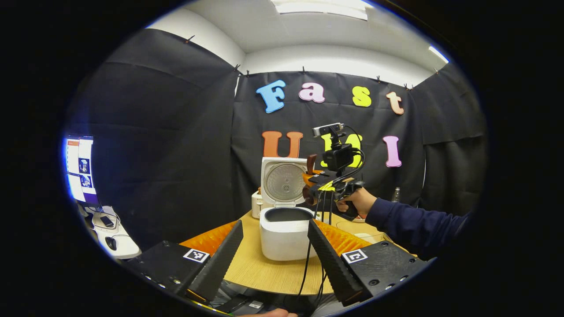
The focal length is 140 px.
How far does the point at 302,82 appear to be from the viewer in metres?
1.047

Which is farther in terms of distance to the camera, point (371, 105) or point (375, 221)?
point (371, 105)

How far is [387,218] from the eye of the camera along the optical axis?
0.234 meters

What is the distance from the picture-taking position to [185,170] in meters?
0.696

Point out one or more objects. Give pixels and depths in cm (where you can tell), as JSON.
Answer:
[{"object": "white rice cooker", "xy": [284, 235], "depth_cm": 33.0}, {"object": "round wooden table", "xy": [264, 270]}, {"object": "small white appliance", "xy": [255, 203], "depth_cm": 71.7}, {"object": "monitor", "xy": [79, 165]}, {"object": "dark blue sleeve", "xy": [414, 224]}, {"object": "brown wooden spoon", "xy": [311, 163]}]

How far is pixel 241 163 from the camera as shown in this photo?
1.058 m

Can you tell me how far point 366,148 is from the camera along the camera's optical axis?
955 mm

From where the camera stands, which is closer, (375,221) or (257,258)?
(375,221)

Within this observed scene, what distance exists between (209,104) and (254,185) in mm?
762

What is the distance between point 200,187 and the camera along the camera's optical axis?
795mm

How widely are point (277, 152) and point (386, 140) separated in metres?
0.910

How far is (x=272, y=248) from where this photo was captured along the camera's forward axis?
1.104ft

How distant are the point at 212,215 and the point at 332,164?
933 millimetres

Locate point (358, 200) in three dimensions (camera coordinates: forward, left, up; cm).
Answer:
(28.6, -18.2, -10.7)

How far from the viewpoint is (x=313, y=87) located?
1.030 metres

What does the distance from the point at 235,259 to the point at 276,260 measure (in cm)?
13.9

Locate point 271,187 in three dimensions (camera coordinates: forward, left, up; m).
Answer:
(0.588, 0.042, -0.131)

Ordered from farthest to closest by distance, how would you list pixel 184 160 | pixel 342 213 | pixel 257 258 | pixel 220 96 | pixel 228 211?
1. pixel 228 211
2. pixel 220 96
3. pixel 184 160
4. pixel 257 258
5. pixel 342 213
